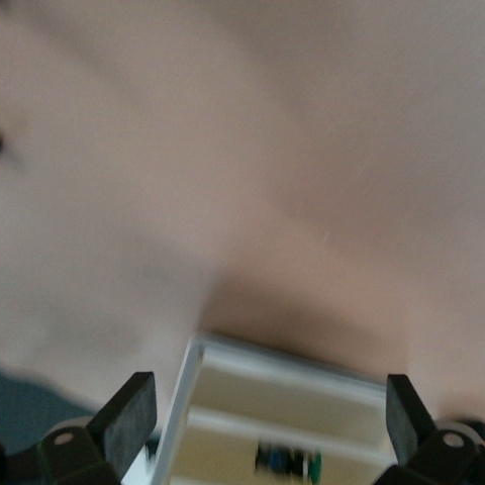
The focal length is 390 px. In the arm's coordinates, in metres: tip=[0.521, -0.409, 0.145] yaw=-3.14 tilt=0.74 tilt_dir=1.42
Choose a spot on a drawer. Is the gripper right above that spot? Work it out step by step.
Drawer: pixel (292, 362)
Going straight down, the gripper lands at: (307, 176)
Error right in the image ~ -0.016 m
Error up in the image ~ -0.281 m
Image right, in the arm's axes = (cos(yaw), sin(yaw)) = (cos(-3.14), sin(-3.14)) = (-1.000, -0.002)
Image up, in the arm's axes = (-sin(yaw), cos(yaw)) = (0.002, -1.000)
Move = error right * image right + error up * image up = -0.016 * (-1.000, -0.002) + (-0.281) * (0.002, -1.000) = (0.015, 0.281) m
New position = tip + move = (0.521, -0.409) + (0.015, 0.281) = (0.536, -0.128) m
Length of the move = sqrt(0.015**2 + 0.281**2) = 0.281 m
Lined up (within 0.02 m)? 0.281 >= 0.02, so no
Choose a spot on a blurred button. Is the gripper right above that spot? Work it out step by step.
Blurred button: pixel (287, 460)
Going straight down, the gripper lands at: (307, 176)
Error right in the image ~ -0.013 m
Error up in the image ~ -0.354 m
Image right, in the arm's axes = (cos(yaw), sin(yaw)) = (cos(-3.14), sin(-3.14)) = (-1.000, -0.002)
Image up, in the arm's axes = (-sin(yaw), cos(yaw)) = (0.002, -1.000)
Move = error right * image right + error up * image up = -0.013 * (-1.000, -0.002) + (-0.354) * (0.002, -1.000) = (0.012, 0.354) m
New position = tip + move = (0.521, -0.409) + (0.012, 0.354) = (0.533, -0.055) m
Length of the move = sqrt(0.012**2 + 0.354**2) = 0.354 m
Lined up (within 0.02 m)? 0.354 >= 0.02, so no
